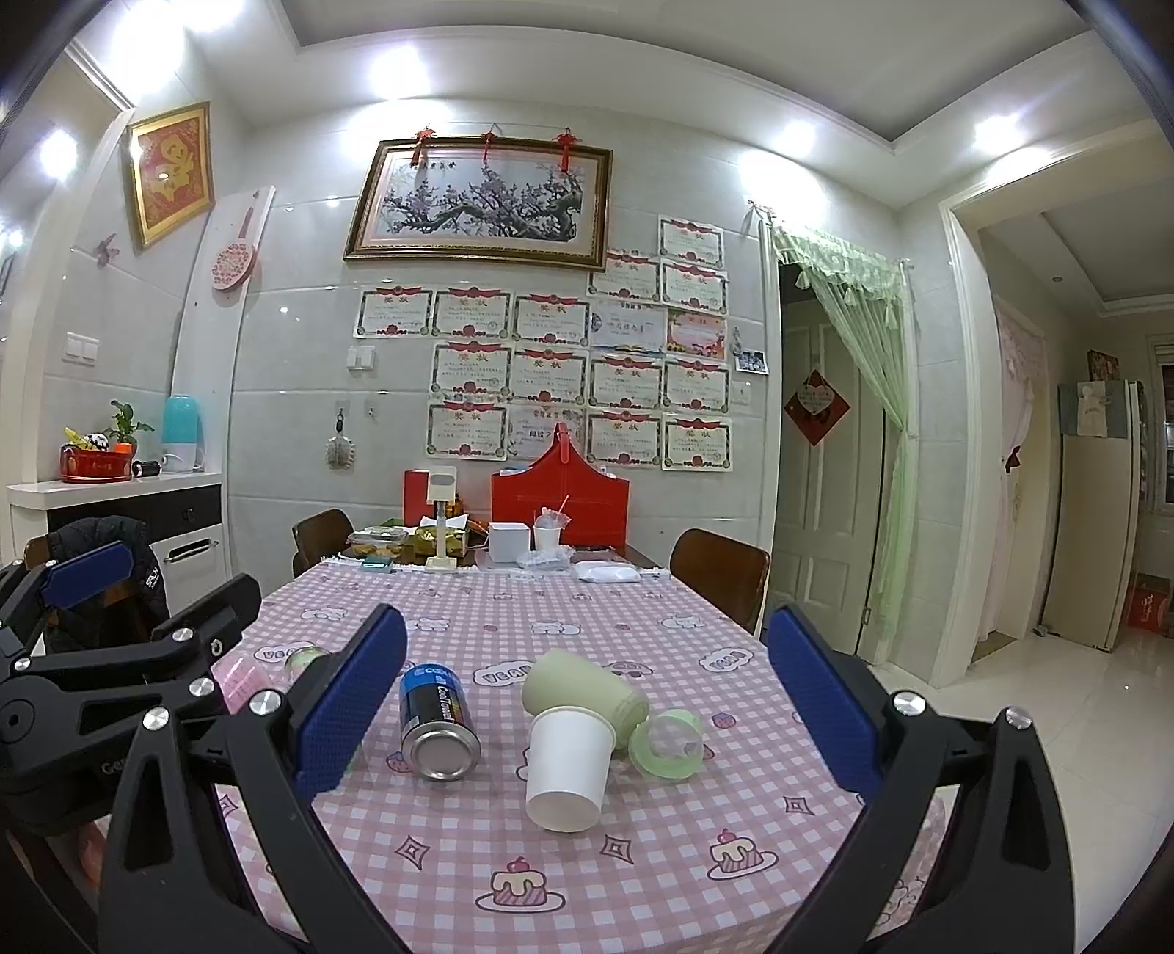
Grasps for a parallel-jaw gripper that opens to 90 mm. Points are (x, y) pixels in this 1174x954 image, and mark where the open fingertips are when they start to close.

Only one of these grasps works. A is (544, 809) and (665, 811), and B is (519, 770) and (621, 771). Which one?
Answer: B

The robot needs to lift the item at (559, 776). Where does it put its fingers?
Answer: [[513, 765], [621, 775]]

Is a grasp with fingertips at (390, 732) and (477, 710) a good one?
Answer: Yes

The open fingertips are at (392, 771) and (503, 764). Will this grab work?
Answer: No

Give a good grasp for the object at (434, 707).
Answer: [[390, 721], [478, 716]]

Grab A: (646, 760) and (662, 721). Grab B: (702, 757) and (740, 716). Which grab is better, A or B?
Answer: A

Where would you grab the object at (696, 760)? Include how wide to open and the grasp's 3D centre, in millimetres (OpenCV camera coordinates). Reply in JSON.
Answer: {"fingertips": [[620, 741], [707, 748]], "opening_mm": 77, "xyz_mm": [70, 232, 344]}

